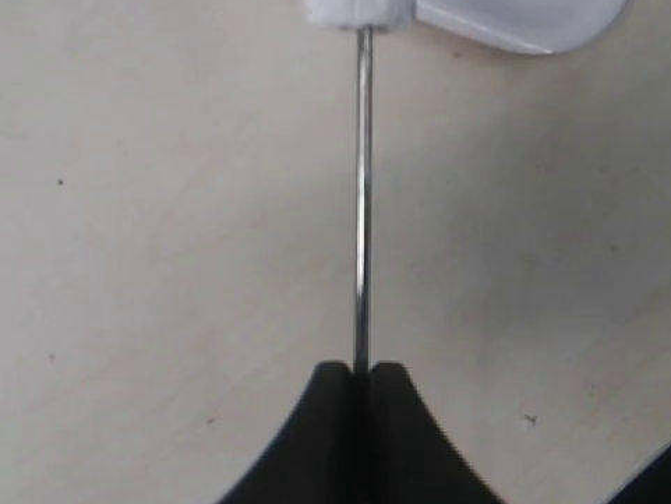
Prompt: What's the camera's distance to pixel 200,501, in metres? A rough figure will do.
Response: It's about 0.18 m away.

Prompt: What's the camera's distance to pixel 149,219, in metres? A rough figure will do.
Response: It's about 0.17 m away.

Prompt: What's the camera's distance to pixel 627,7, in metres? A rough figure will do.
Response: It's about 0.20 m away.

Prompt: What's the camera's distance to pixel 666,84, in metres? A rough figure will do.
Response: It's about 0.20 m away.

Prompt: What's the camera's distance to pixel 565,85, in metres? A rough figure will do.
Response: It's about 0.20 m away.

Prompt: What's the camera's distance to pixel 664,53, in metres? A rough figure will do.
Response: It's about 0.20 m away.

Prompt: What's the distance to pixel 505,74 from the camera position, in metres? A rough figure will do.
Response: I'd say 0.19 m.

